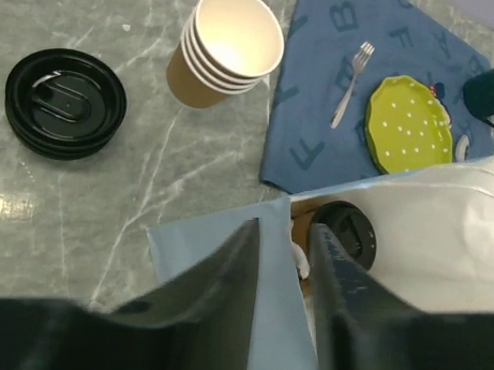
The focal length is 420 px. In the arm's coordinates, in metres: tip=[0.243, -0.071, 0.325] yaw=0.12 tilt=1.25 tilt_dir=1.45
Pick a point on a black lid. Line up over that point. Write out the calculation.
Black lid: at (65, 100)
Going straight down, the gripper lands at: (101, 272)
Offset right in the picture ≈ -0.059 m
Offset up in the picture ≈ 0.141 m
Picture right, in the arm's axes = (cos(yaw), sin(yaw)) = (cos(0.12), sin(0.12)) = (0.993, 0.120)
Picture up, in the arm's axes = (-sin(yaw), cos(yaw)) = (-0.120, 0.993)
Move = offset right * picture right + offset up * picture up = -0.059 * (0.993, 0.120) + 0.141 * (-0.120, 0.993) = (-0.076, 0.133) m
Goal = tip + move = (0.243, -0.071) + (-0.076, 0.133) = (0.167, 0.062) m
Length of the move = sqrt((-0.076)^2 + 0.133^2) = 0.153 m
Lined up before the move (within 0.02 m)? 0.153 >= 0.02, so no
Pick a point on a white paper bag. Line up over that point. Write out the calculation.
White paper bag: at (447, 221)
Going straight down, the gripper lands at: (101, 272)
Offset right in the picture ≈ 0.245 m
Offset up in the picture ≈ 0.049 m
Picture right, in the arm's axes = (cos(yaw), sin(yaw)) = (cos(0.12), sin(0.12)) = (0.993, 0.120)
Picture up, in the arm's axes = (-sin(yaw), cos(yaw)) = (-0.120, 0.993)
Move = offset right * picture right + offset up * picture up = 0.245 * (0.993, 0.120) + 0.049 * (-0.120, 0.993) = (0.237, 0.078) m
Goal = tip + move = (0.243, -0.071) + (0.237, 0.078) = (0.480, 0.007) m
Length of the move = sqrt(0.237^2 + 0.078^2) = 0.250 m
Lined up before the move (within 0.02 m)? 0.250 >= 0.02, so no
